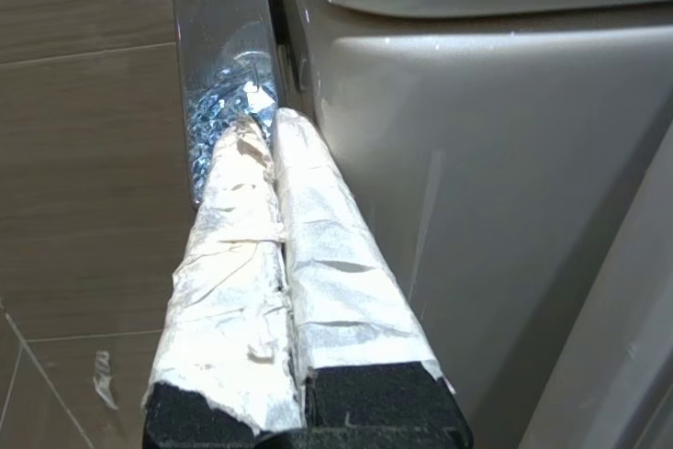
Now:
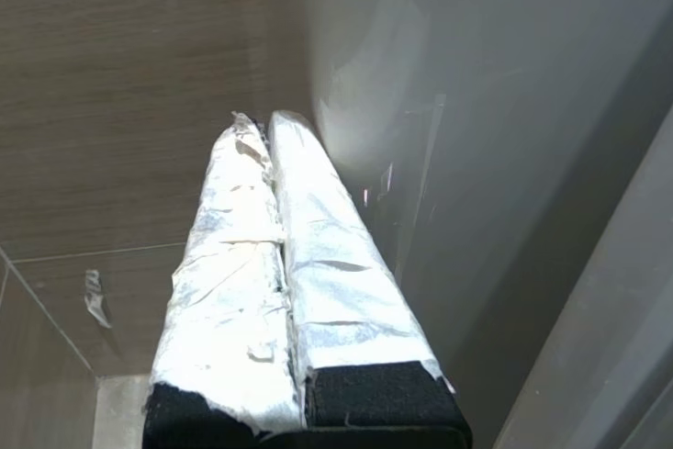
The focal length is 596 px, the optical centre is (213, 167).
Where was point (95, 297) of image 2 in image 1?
[104, 378]
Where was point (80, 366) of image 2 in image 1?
[83, 446]
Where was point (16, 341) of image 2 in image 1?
[24, 420]
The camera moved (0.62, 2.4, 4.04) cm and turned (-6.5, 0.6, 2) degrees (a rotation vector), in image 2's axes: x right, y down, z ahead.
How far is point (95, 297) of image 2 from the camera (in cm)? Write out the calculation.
In image 1: (104, 378)
Lens distortion: small
Without the rotation = (104, 378) rotated by (6.5, -0.6, -2) degrees = (107, 308)
Shift in x = 107 - 95 = 12 px
Pixels from centre = 107 - 213 = -106 px
Depth = (focal length × move right - pixels from centre × move ahead) / shift = (596 × 0.62 - (-106) × 4.04) / 12 = (369.52 - (-428.24)) / 12 = 797.76 / 12 = 66.5 cm
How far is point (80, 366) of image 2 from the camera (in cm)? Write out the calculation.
In image 1: (83, 446)
Lens distortion: small
Without the rotation = (83, 446) rotated by (6.5, -0.6, -2) degrees = (91, 372)
Shift in x = 91 - 80 = 11 px
Pixels from centre = 91 - 213 = -122 px
Depth = (focal length × move right - pixels from centre × move ahead) / shift = (596 × 0.62 - (-122) × 4.04) / 11 = (369.52 - (-492.88)) / 11 = 862.4 / 11 = 78.4 cm
